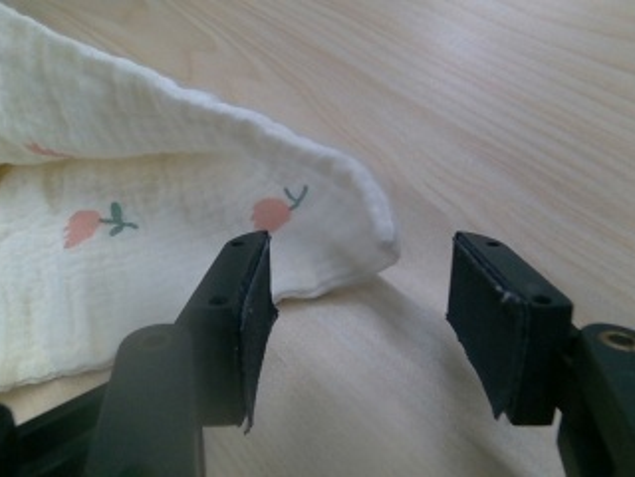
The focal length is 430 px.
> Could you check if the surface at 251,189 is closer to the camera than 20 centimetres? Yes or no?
yes
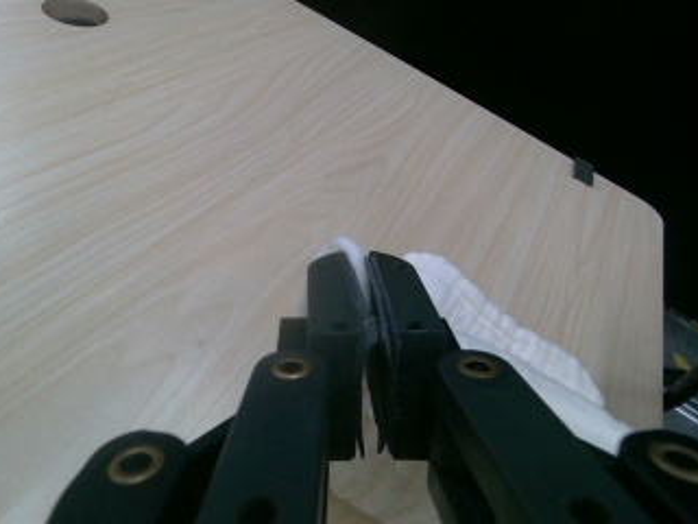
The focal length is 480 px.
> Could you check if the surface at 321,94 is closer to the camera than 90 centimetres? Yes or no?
yes
